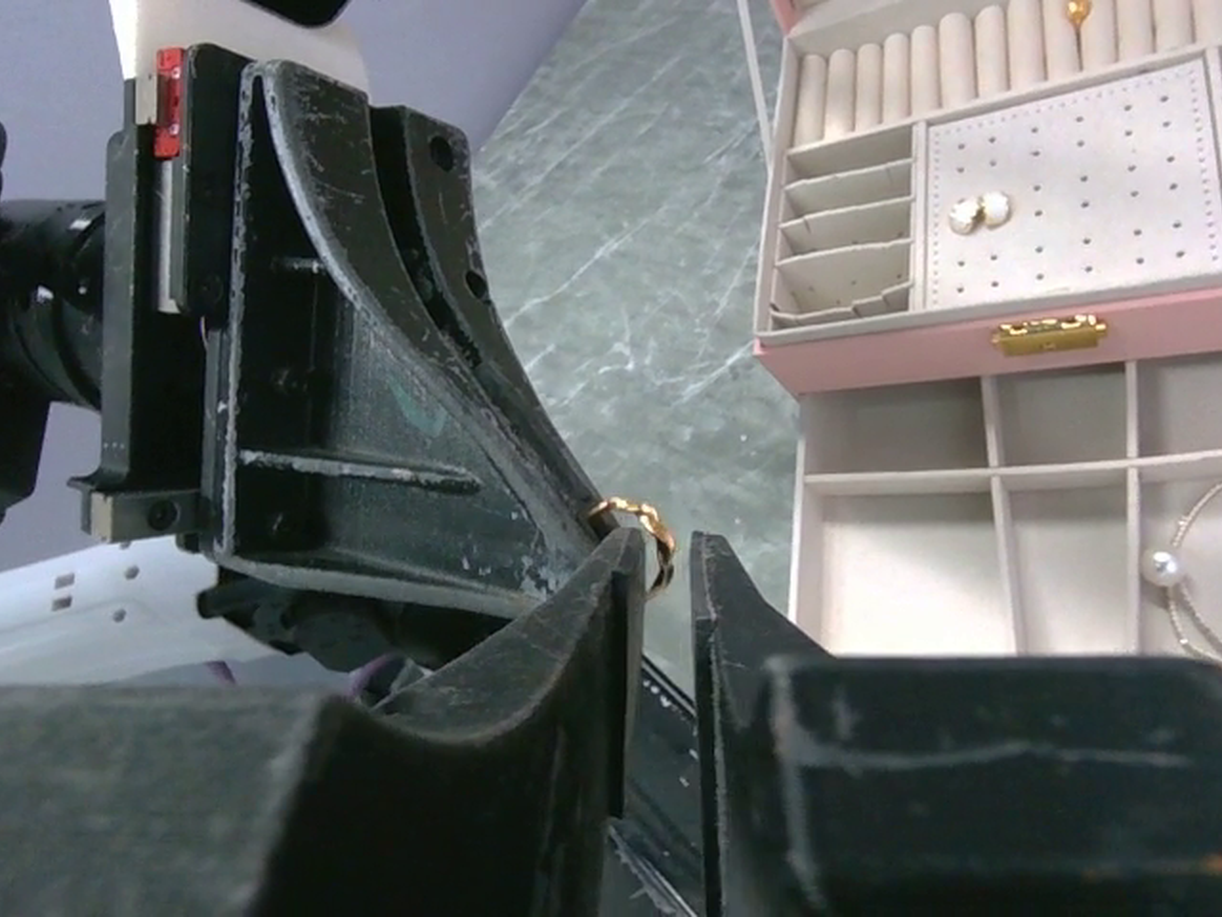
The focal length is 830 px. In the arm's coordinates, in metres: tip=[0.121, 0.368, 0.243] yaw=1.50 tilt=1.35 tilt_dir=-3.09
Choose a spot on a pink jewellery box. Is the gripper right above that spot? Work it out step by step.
Pink jewellery box: at (1018, 449)
Going straight down, the gripper lands at: (961, 717)
Error right in the image ≈ 0.040 m
Error up in the image ≈ 0.104 m
Image right, in the arm's axes = (cos(yaw), sin(yaw)) = (cos(1.50), sin(1.50)) = (0.071, 0.997)
Image up, in the arm's axes = (-sin(yaw), cos(yaw)) = (-0.997, 0.071)
Move = error right · image right + error up · image up = 0.040 · (0.071, 0.997) + 0.104 · (-0.997, 0.071) = (-0.101, 0.047) m
Goal = tip + move = (0.121, 0.368) + (-0.101, 0.047) = (0.020, 0.415) m
Distance to move = √((-0.101)² + 0.047²) = 0.111 m
Lined up (within 0.02 m)? 0.111 ≥ 0.02, so no
